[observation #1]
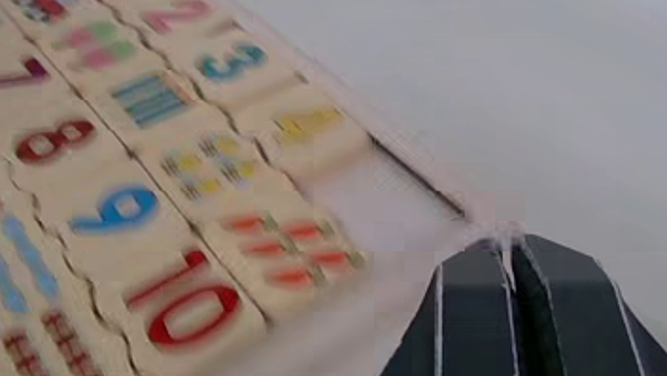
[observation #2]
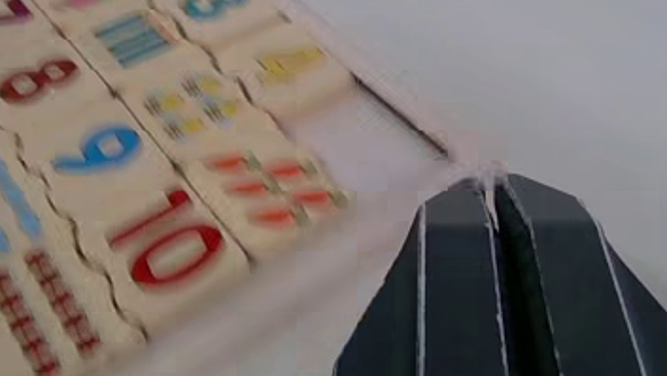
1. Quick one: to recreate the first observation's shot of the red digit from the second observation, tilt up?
yes
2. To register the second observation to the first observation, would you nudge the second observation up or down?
down
